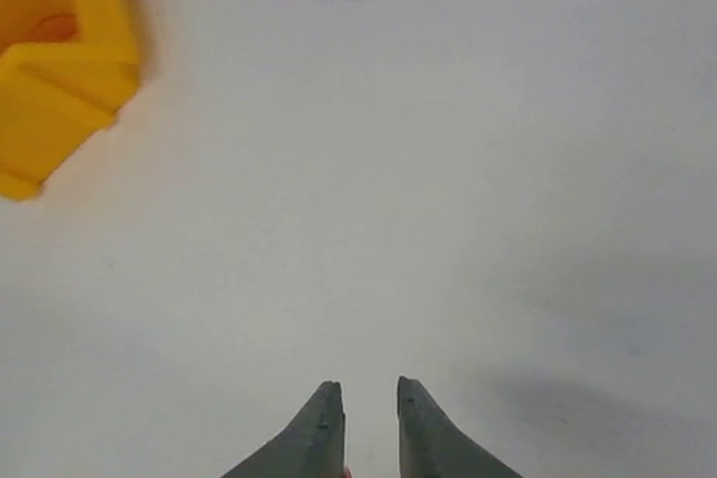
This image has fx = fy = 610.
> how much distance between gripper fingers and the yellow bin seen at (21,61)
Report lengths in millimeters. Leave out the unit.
331
